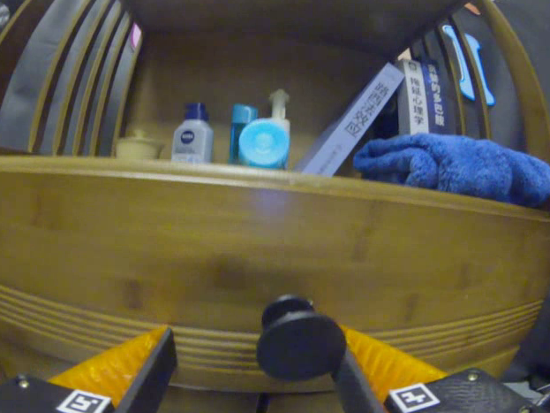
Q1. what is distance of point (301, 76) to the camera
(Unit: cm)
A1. Approximately 60.3 centimetres.

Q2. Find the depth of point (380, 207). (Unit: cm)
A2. I'd say 13.7 centimetres.

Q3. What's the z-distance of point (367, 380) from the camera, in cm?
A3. Somewhere near 8.5 centimetres.

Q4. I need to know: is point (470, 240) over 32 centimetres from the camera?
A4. no

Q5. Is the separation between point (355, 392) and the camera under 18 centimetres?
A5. yes

